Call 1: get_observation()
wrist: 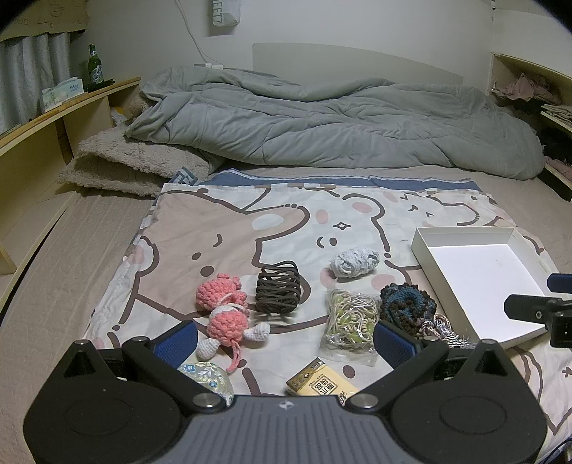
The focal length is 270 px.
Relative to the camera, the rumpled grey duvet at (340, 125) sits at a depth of 79.8cm.
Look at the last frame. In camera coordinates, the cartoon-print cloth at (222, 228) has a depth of 53.6cm.
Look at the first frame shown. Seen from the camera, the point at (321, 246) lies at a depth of 49.1cm.
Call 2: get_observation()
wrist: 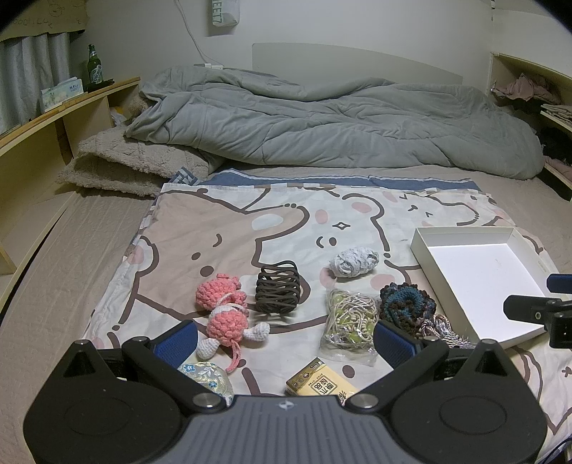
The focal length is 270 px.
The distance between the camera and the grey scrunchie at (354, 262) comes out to 41.7cm.
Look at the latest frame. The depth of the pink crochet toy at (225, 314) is 33.1cm.
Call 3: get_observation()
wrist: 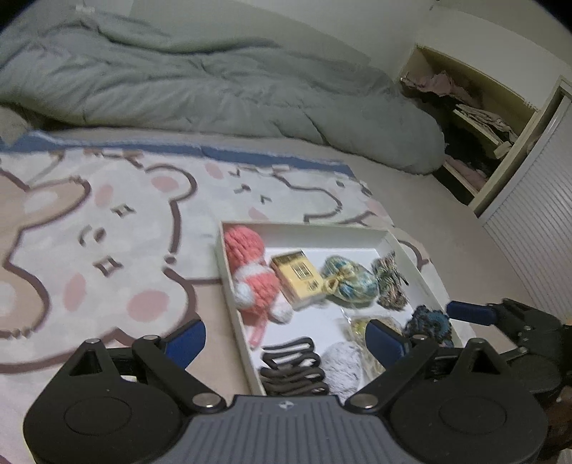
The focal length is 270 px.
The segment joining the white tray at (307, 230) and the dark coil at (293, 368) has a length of 22.0cm.
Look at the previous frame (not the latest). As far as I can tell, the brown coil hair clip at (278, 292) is 37.1cm from the camera.
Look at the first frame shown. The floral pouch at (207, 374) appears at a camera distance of 28.8cm.
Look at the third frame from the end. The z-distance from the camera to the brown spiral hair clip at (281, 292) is 37.1cm.
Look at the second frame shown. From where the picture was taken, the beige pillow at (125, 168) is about 62.3cm away.
